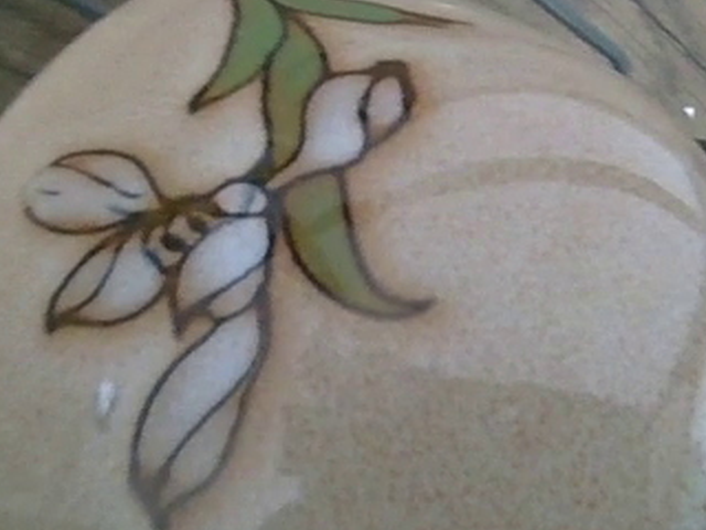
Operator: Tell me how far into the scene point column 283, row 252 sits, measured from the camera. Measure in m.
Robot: About 0.068 m from the camera.
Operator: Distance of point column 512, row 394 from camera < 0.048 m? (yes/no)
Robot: no
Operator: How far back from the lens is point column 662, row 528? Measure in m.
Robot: 0.063 m from the camera.
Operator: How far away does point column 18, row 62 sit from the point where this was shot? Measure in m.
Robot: Depth: 0.136 m.
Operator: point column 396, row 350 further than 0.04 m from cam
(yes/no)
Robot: yes
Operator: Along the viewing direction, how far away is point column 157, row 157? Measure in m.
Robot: Maybe 0.073 m.
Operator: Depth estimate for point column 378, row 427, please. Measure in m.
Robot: Depth: 0.063 m.
